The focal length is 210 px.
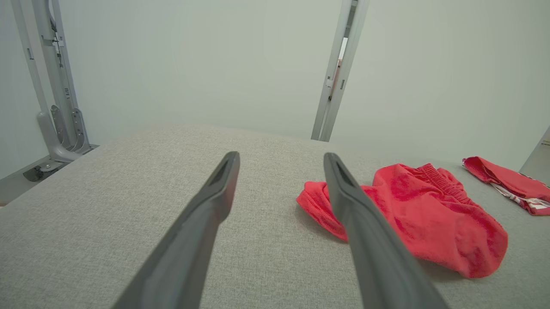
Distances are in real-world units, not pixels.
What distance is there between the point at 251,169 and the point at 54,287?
26.6 cm

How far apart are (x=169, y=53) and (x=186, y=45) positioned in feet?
0.24

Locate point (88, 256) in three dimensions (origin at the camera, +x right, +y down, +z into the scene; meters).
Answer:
(-0.192, 0.113, 0.205)

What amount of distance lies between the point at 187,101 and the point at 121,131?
34.4cm

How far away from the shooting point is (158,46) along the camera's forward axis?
29.30 inches

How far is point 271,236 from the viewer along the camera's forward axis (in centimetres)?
25.4

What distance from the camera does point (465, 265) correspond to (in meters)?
0.23

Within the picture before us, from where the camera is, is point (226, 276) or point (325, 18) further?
point (325, 18)

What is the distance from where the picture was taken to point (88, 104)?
0.85m

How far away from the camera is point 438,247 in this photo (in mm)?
220

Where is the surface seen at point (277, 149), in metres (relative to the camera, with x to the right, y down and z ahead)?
(0.005, 0.005, 0.453)

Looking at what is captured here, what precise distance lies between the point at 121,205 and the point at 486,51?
112.7 cm

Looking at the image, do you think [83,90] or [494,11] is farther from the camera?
[83,90]

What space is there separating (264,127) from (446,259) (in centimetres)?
72.0

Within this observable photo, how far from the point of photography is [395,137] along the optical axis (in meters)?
0.86

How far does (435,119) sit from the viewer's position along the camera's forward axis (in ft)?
2.69

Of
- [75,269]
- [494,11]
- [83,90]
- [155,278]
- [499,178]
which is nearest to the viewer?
[155,278]

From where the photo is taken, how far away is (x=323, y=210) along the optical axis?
26.0 cm

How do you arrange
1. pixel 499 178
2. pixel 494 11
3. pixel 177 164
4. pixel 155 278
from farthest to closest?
pixel 494 11, pixel 499 178, pixel 177 164, pixel 155 278

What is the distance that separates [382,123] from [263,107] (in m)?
0.48

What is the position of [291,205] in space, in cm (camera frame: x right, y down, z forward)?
(2.3, 8.5, 30.3)

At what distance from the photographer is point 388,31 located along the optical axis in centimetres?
69.4

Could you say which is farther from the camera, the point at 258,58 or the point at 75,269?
the point at 258,58
